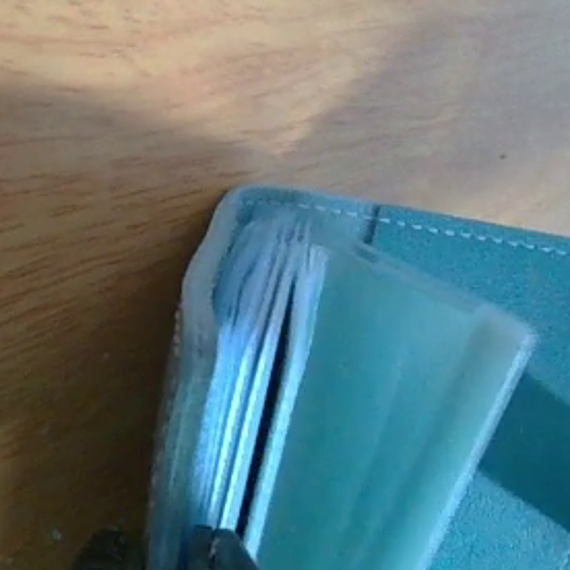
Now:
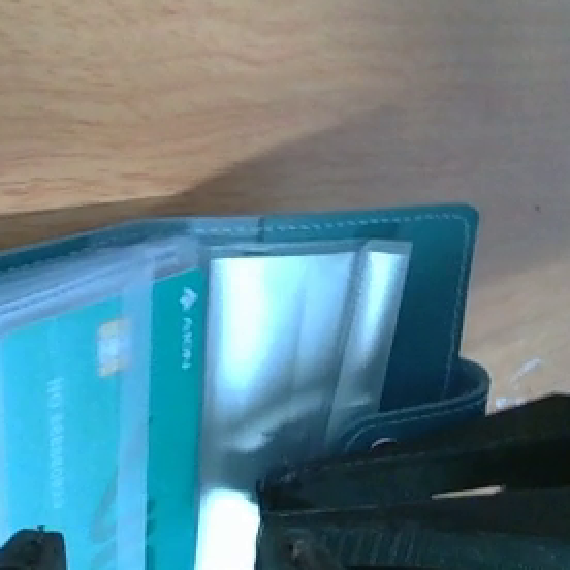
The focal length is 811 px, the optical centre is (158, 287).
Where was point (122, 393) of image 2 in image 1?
moved
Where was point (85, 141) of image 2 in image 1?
[65, 117]
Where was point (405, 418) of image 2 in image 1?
moved
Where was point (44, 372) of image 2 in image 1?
moved
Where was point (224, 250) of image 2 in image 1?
moved
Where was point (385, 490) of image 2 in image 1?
moved
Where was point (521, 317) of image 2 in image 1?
hidden
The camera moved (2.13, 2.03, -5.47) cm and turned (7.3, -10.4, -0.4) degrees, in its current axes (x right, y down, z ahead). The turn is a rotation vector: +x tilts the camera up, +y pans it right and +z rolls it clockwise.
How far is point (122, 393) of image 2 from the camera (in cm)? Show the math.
In image 1: it moved, so can't triangulate
Estimated depth ≈ 16.0 cm
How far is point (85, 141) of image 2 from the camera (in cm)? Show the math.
In image 1: (65, 117)
Lens distortion: small
With the camera's turn undone = (65, 117) rotated by (-7.3, 10.4, 0.4) degrees = (214, 223)
Parallax in x = 214 - 85 = 129 px
Pixels from centre = 214 - 158 = 56 px
Depth = (focal length * move right - pixels from centre * move ahead) / parallax = (811 * 2.13 - 56 * (-5.47)) / 129 = (1727.43 - (-306.32)) / 129 = 2033.75 / 129 = 15.8 cm
